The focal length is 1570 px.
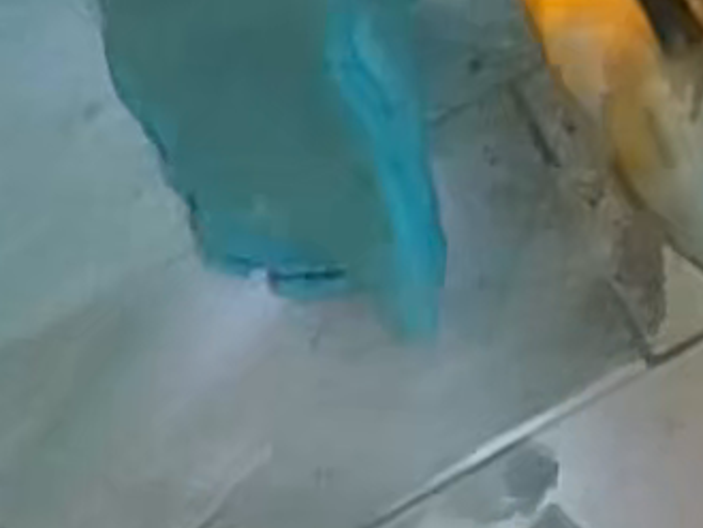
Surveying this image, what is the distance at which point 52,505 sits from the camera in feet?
1.533

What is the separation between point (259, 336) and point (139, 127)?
0.073 m

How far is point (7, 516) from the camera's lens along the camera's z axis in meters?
0.465

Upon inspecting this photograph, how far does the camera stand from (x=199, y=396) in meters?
0.473

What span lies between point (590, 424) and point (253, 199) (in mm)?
136

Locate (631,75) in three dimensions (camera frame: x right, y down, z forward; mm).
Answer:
(68, -46, 384)

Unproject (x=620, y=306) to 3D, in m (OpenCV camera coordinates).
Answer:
(0.085, 0.013, 0.499)

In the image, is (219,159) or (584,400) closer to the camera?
(219,159)

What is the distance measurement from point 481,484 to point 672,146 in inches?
6.08

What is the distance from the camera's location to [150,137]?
466 millimetres

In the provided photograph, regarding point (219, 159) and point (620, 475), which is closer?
point (219, 159)

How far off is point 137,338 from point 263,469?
0.055m

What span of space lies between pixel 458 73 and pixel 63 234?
130 mm

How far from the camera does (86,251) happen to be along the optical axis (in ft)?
1.526

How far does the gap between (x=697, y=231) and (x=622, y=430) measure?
13.7cm

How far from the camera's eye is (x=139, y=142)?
466mm

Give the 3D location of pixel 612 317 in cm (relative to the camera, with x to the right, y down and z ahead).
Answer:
(8.2, 1.7, 50.0)

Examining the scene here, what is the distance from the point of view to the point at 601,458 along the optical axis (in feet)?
1.640

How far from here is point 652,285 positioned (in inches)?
19.71

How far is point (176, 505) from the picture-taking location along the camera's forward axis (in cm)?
47.3
